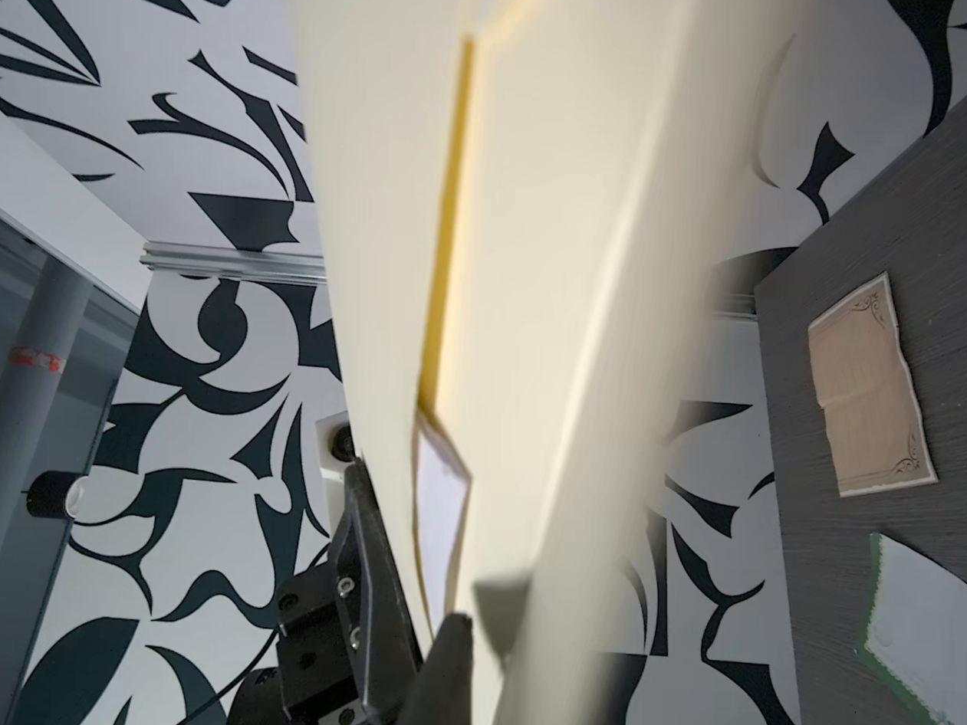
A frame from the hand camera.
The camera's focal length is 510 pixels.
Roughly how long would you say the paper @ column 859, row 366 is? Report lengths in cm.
About 19.2 cm.
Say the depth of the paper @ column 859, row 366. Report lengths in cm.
It's about 53.6 cm away.
